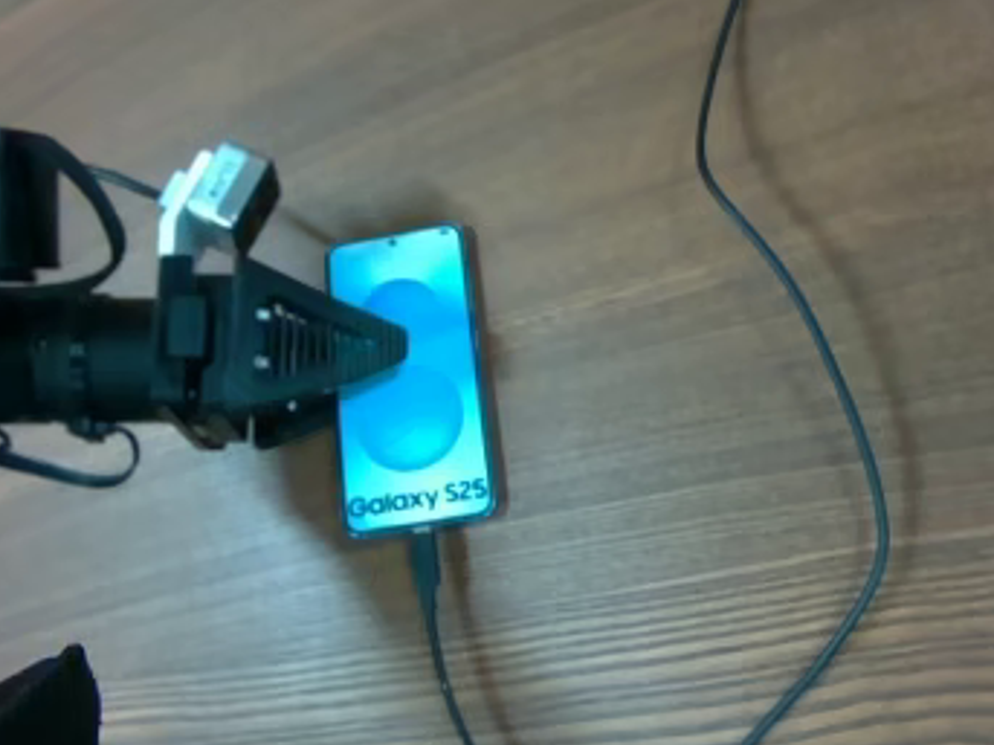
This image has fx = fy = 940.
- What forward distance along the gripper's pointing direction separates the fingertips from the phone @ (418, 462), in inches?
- Close to 11.6 in.
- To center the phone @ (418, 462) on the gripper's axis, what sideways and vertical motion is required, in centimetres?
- You'd move 6.0 cm left and 14.6 cm down.
